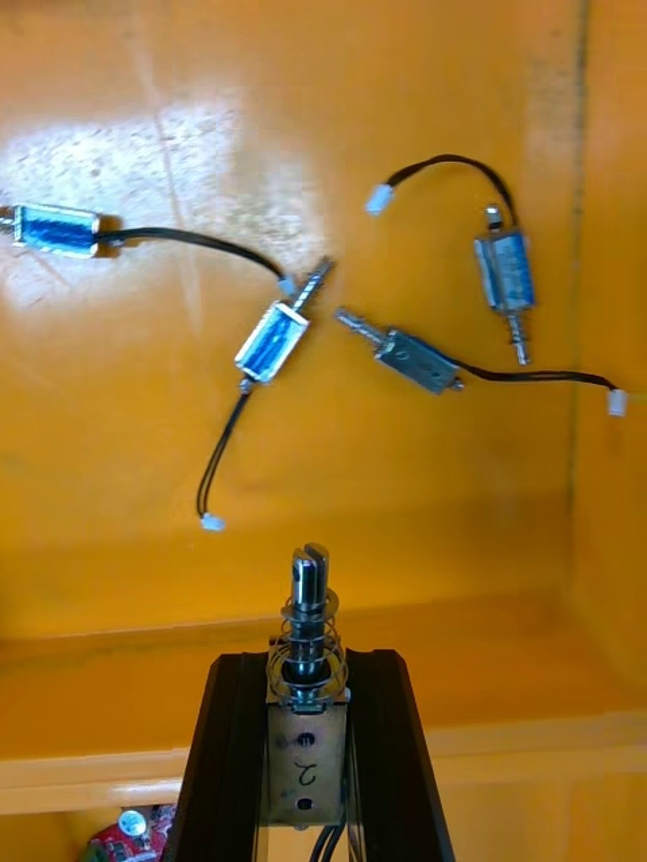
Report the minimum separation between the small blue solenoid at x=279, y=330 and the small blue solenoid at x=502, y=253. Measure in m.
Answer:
0.054
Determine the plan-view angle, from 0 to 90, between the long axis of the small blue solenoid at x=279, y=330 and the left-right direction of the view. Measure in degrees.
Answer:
55
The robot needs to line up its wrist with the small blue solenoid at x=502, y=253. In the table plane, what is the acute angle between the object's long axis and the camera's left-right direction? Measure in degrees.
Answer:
76
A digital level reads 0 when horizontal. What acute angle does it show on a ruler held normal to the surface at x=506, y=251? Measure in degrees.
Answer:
89
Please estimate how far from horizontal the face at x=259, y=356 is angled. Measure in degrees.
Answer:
8
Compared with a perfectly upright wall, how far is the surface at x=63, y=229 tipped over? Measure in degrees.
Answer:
83
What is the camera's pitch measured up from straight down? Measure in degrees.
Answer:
20
